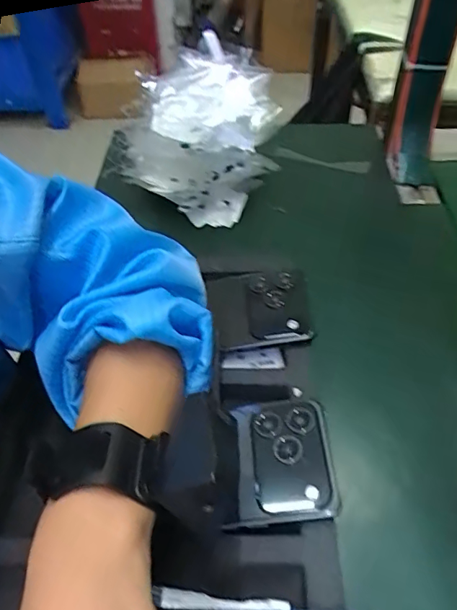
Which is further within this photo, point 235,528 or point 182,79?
point 182,79

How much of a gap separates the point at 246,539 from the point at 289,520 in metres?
0.026

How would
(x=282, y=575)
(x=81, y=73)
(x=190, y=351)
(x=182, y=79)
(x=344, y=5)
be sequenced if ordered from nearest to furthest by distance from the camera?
1. (x=282, y=575)
2. (x=190, y=351)
3. (x=182, y=79)
4. (x=344, y=5)
5. (x=81, y=73)

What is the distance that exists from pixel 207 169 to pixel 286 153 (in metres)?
0.134

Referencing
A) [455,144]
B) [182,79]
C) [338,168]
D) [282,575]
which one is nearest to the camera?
[282,575]

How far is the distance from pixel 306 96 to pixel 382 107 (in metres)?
1.051

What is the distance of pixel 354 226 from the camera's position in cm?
58.2

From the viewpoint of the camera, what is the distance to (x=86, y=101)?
1.955 m

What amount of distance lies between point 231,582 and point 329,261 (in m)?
0.442

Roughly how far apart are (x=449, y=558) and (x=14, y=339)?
29.3 cm

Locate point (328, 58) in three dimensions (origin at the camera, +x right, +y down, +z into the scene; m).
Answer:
(0.267, -0.658, 1.292)

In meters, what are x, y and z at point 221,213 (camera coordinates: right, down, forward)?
(-0.007, -0.096, 0.503)

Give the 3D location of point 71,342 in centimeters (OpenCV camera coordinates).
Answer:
(-9.1, 2.2, 28.0)

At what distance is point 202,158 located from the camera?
0.496m

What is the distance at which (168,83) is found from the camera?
1.669 ft

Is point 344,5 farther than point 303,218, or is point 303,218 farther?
point 344,5

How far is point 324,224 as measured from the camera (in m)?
0.607

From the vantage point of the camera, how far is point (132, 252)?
29.9 cm

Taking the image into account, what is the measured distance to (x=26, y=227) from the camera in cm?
25.8

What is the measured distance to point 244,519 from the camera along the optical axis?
276 millimetres

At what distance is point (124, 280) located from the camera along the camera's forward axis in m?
0.291

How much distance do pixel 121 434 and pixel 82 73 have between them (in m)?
2.028

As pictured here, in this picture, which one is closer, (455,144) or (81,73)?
(455,144)
